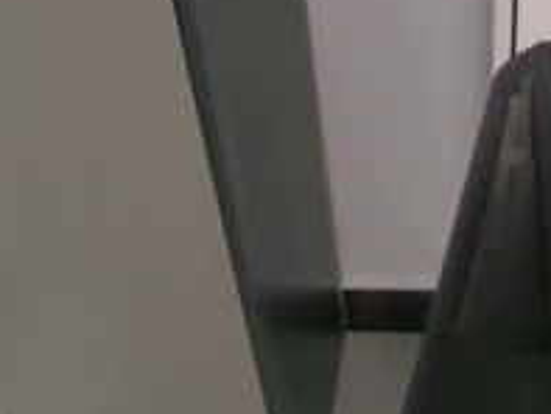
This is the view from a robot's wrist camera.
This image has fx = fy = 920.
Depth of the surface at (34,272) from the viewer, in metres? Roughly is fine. 0.76 metres
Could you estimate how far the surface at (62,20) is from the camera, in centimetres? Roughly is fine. 59 centimetres
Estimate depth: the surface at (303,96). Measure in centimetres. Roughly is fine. 87 centimetres
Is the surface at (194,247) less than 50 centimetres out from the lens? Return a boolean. False
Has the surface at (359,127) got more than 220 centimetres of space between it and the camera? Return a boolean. False
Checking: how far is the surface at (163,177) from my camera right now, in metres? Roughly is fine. 0.66 metres
